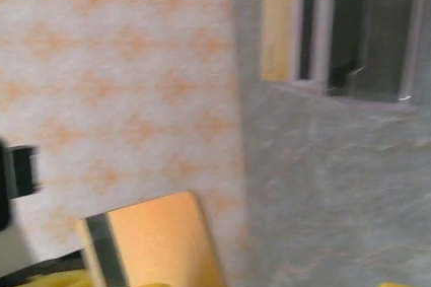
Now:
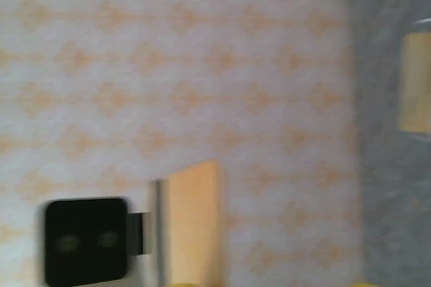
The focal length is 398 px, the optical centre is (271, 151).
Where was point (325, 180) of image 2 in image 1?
[209, 130]
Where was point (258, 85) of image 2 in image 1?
[133, 29]
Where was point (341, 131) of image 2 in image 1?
[225, 80]
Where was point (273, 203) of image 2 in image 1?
[155, 156]
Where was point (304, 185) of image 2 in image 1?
[188, 136]
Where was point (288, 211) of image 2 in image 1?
[172, 164]
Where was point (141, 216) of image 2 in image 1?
moved
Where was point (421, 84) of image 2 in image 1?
[279, 30]
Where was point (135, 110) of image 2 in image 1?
out of view
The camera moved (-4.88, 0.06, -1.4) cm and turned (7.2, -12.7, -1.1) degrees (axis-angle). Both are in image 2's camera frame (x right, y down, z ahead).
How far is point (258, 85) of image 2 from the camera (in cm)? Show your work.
Match in image 1: (133, 29)
Lens distortion: small
Corrected for the turn = (133, 29) rotated by (-7.2, 12.7, 1.1) degrees = (230, 85)
Parallax in x = 230 - 258 = -28 px
Pixels from centre = 230 - 271 = -41 px
Depth = (focal length * move right - pixels from centre * move ahead) / parallax = (398 * (-4.88) - (-41) * (-1.4)) / (-28) = (-1942.24 - 57.4) / (-28) = -1999.64 / (-28) = 71.4 cm
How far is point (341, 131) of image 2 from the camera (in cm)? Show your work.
Match in image 1: (225, 80)
Lens distortion: small
Corrected for the turn = (225, 80) rotated by (-7.2, 12.7, 1.1) degrees = (315, 131)
Parallax in x = 315 - 341 = -26 px
Pixels from centre = 315 - 271 = 44 px
Depth = (focal length * move right - pixels from centre * move ahead) / parallax = (398 * (-4.88) - 44 * (-1.4)) / (-26) = (-1942.24 - (-61.6)) / (-26) = -1880.64 / (-26) = 72.3 cm
